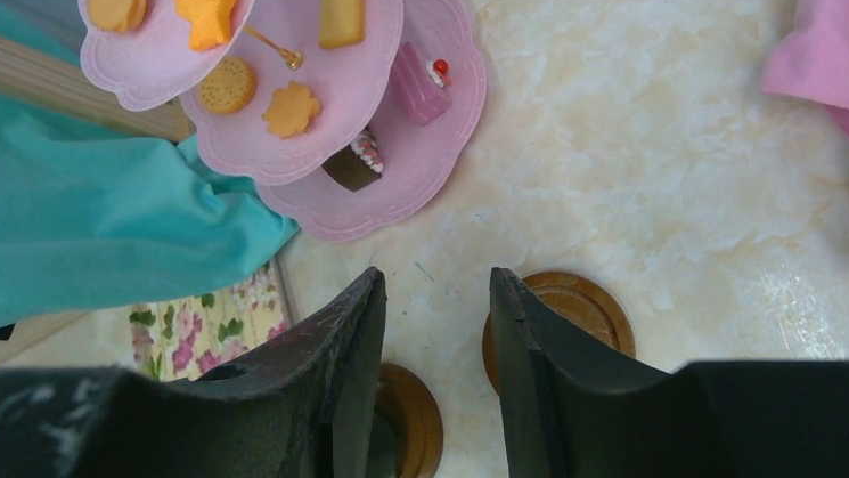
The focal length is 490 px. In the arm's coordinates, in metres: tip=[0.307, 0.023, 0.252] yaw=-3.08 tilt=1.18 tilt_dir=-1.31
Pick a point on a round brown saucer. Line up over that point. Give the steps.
Round brown saucer: at (581, 301)
Where the gripper would land: (589, 314)
Error right in the picture ≈ -0.003 m
Error up in the picture ≈ 0.008 m
Picture right, in the arm's axes = (cos(yaw), sin(yaw)) = (cos(-3.08), sin(-3.08)) = (-0.998, -0.062)
Picture up, in the arm's axes = (-sin(yaw), cos(yaw)) = (0.062, -0.998)
Move = error right * picture right + error up * picture up = -0.003 * (-0.998, -0.062) + 0.008 * (0.062, -0.998) = (0.003, -0.008) m
Goal = tip + move = (0.307, 0.023) + (0.003, -0.008) = (0.310, 0.015) m
Length of the move = sqrt(0.003^2 + (-0.008)^2) = 0.009 m
Already lined up (within 0.02 m)? 0.009 < 0.02, so yes
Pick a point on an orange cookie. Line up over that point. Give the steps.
Orange cookie: at (296, 106)
Where the gripper would land: (589, 314)
Error right in the picture ≈ -0.174 m
Error up in the picture ≈ 0.145 m
Picture right, in the arm's axes = (cos(yaw), sin(yaw)) = (cos(-3.08), sin(-3.08)) = (-0.998, -0.062)
Picture up, in the arm's axes = (-sin(yaw), cos(yaw)) = (0.062, -0.998)
Move = error right * picture right + error up * picture up = -0.174 * (-0.998, -0.062) + 0.145 * (0.062, -0.998) = (0.183, -0.134) m
Goal = tip + move = (0.307, 0.023) + (0.183, -0.134) = (0.490, -0.111) m
Length of the move = sqrt(0.183^2 + (-0.134)^2) = 0.227 m
Already lined up (within 0.02 m)? 0.227 >= 0.02, so no
